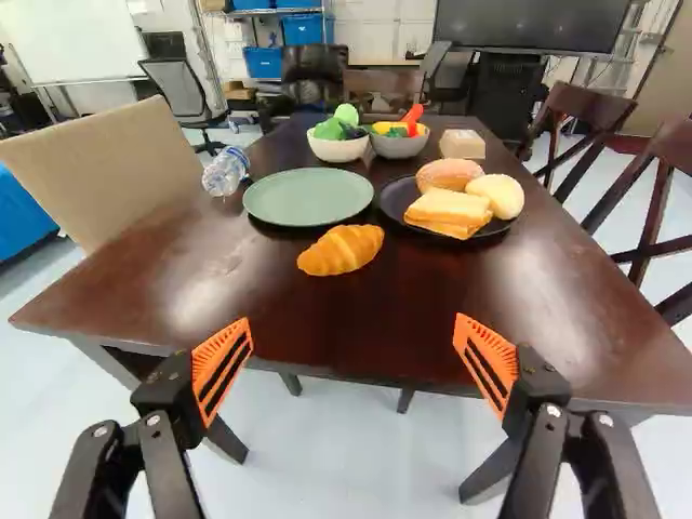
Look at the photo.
### Which of the small box near (461,145) and pixel (80,67) is at the front, depth-wise?
Closer: the small box near (461,145)

### Measure how far the black plate near (397,199) and the orange-brown croissant near (341,251) are from each other. (in cm)
Approximately 23.0 centimetres.

### Say which is nearer to the lens: pixel (363,41) or the orange-brown croissant near (341,251).
Going with the orange-brown croissant near (341,251).

### How far is the table near (195,281) to the empty green plate near (308,196), in cm?
They're about 27.7 centimetres apart.

### Which one is closer up, the empty green plate near (308,196) or the table near (195,281)?
The closer one is the table.

